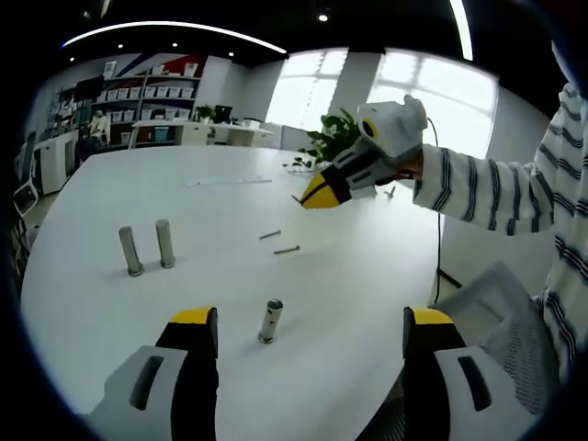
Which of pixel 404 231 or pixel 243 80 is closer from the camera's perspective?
pixel 404 231

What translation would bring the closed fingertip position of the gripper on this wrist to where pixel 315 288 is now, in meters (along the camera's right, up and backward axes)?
(0.009, -0.033, -0.158)

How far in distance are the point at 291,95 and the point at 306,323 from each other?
4122 millimetres

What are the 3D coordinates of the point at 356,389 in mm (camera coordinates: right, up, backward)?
(52, -174, -147)

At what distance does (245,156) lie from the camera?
0.877 metres

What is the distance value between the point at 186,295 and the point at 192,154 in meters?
0.733

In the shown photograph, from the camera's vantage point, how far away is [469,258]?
68.13 inches

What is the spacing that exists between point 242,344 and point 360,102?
9.789 feet

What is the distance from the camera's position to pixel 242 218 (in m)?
0.381

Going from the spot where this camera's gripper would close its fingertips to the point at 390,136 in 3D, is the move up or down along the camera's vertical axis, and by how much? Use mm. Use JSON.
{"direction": "up", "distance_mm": 155}

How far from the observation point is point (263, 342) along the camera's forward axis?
176 millimetres

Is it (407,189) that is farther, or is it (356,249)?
(407,189)

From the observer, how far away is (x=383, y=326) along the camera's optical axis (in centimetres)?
23.5

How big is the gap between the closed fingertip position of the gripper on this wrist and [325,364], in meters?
0.108

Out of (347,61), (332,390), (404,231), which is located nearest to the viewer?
(332,390)

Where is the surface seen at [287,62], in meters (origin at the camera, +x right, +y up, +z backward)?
(-0.448, 3.615, -3.184)

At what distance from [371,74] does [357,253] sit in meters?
2.929

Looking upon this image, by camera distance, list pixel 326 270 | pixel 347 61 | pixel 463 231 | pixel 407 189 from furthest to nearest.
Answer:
pixel 347 61 → pixel 463 231 → pixel 407 189 → pixel 326 270

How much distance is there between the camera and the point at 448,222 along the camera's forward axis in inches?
74.18

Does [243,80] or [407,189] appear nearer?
[407,189]

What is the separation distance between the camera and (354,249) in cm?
40.1

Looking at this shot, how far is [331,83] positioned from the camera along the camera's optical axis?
8.752ft

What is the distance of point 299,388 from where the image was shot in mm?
139

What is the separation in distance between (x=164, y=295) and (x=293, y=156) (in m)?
1.190

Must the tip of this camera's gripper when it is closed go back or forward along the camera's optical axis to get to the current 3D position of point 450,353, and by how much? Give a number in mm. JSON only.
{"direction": "back", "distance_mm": 63}

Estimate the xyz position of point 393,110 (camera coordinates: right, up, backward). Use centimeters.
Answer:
(9.5, 12.5, -17.2)

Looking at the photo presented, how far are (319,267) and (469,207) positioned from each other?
254 millimetres
